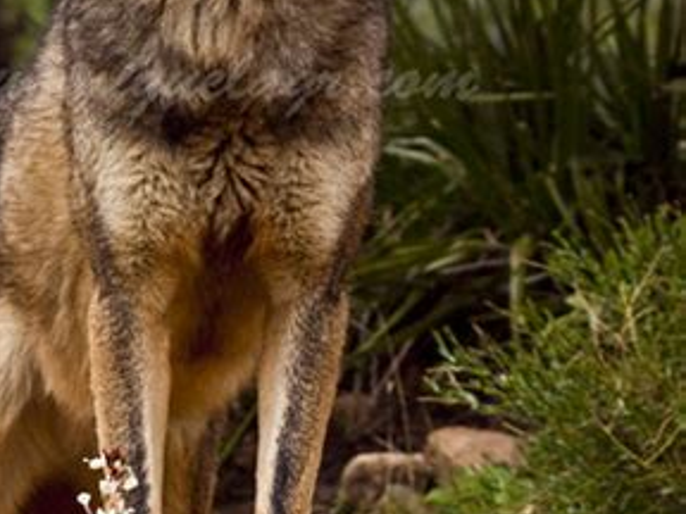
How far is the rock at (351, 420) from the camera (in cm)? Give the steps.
Edges: (353, 390), (353, 443)
Physical size ≈ 17.8 cm
Size in pixels = 443 - 390 = 53 px
Focal length ≈ 2250 px
Depth = focal length · physical size / size in pixels = 2250 · 17.8 / 53 = 755.7 cm
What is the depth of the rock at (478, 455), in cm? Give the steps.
Edges: (423, 456), (519, 441)
Physical size ≈ 30.0 cm
Size in pixels = √((519 - 423)² + (456 - 441)²) = 97 px
Depth = focal length · physical size / size in pixels = 2250 · 30.0 / 97 = 695.9 cm
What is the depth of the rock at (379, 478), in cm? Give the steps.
Edges: (338, 486), (433, 466)
Physical size ≈ 31.0 cm
Size in pixels = √((433 - 338)² + (486 - 466)²) = 97 px
Depth = focal length · physical size / size in pixels = 2250 · 31.0 / 97 = 719.1 cm
